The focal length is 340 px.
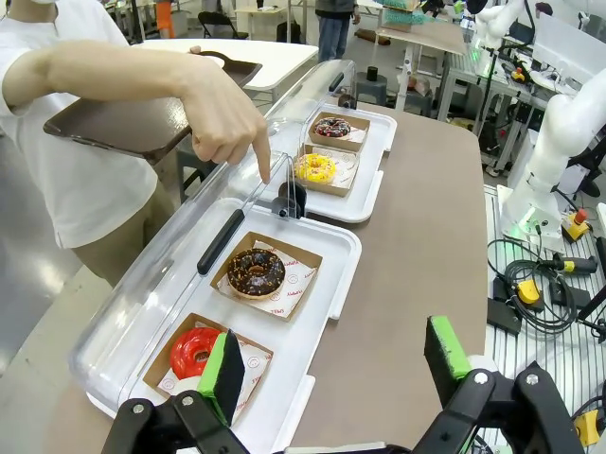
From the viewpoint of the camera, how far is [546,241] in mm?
816

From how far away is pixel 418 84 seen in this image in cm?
253.8

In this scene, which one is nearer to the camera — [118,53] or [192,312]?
[118,53]

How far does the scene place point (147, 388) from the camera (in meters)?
0.404

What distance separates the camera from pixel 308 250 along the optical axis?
1.992 feet

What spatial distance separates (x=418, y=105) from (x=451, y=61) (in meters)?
0.520

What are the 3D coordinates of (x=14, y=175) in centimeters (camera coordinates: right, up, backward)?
(-243.9, 47.7, -215.3)

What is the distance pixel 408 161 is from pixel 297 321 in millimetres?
517

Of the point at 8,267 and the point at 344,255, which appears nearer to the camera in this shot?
the point at 344,255

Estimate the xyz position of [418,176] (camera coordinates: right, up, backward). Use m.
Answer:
(0.279, 0.132, -0.781)

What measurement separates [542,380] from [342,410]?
402mm

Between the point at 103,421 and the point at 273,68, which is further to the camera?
the point at 273,68

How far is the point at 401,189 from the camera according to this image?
29.27 inches

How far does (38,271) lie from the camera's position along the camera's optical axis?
5.127 ft

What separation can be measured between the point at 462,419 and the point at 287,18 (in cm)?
400.4

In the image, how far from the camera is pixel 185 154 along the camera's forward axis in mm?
1691

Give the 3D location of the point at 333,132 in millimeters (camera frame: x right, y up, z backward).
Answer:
(78, 245, -827)

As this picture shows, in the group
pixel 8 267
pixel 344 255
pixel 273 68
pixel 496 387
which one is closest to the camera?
pixel 496 387

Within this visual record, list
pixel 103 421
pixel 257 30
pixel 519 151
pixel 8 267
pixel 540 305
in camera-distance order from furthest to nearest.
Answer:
pixel 257 30
pixel 519 151
pixel 8 267
pixel 540 305
pixel 103 421

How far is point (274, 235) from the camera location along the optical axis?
2.049ft

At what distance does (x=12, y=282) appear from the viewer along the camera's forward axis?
4.898 feet

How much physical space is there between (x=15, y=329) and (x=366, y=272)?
6.013 feet

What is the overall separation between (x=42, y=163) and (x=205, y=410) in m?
0.581
